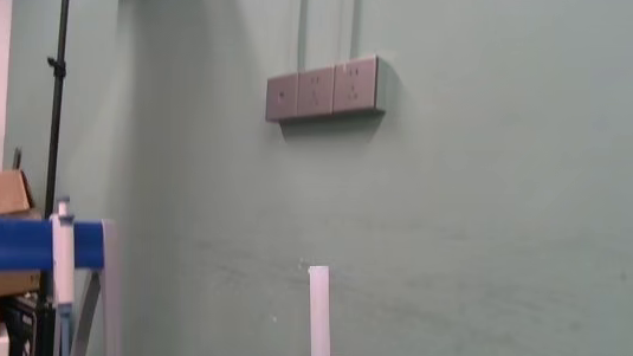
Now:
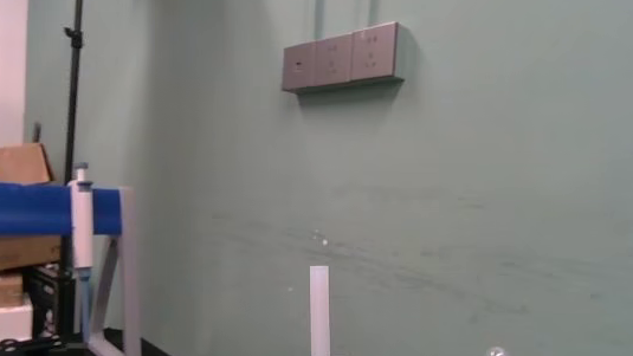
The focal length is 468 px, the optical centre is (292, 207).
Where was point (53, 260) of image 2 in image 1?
[32, 289]
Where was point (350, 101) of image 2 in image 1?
[333, 131]
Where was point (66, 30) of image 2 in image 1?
[49, 59]
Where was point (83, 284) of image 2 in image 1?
[63, 320]
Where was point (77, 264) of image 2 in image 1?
[57, 299]
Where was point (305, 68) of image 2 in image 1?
[288, 98]
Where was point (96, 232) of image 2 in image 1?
[77, 266]
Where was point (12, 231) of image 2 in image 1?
out of view
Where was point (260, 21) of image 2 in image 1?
[244, 53]
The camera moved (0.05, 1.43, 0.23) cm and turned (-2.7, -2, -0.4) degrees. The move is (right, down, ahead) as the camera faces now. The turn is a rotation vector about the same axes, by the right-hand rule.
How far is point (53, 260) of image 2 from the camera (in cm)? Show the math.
Match in image 1: (32, 289)
Lens distortion: small
Corrected for the turn = (32, 289) rotated by (2.7, 2, 0.4) degrees = (54, 263)
Disparity in y = 263 - 260 = 3 px, too small to triangulate
Depth by eye ≈ 181.4 cm
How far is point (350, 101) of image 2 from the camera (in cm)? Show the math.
Match in image 1: (333, 131)
Lens distortion: small
Corrected for the turn = (333, 131) rotated by (2.7, 2, 0.4) degrees = (351, 108)
Disparity in y = 108 - 101 = 7 px, too small to triangulate
Depth by eye ≈ 85.9 cm
